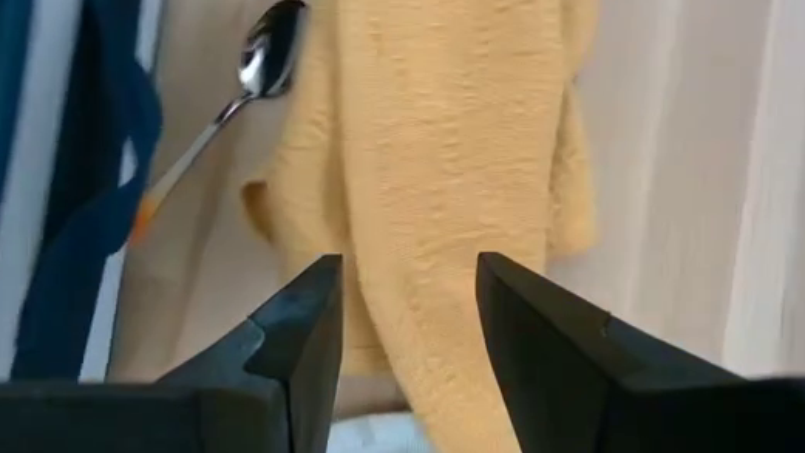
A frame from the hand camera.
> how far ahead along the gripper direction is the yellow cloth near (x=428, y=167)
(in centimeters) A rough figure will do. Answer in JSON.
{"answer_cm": 10}
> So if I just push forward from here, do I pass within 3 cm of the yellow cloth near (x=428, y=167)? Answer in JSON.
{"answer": true}
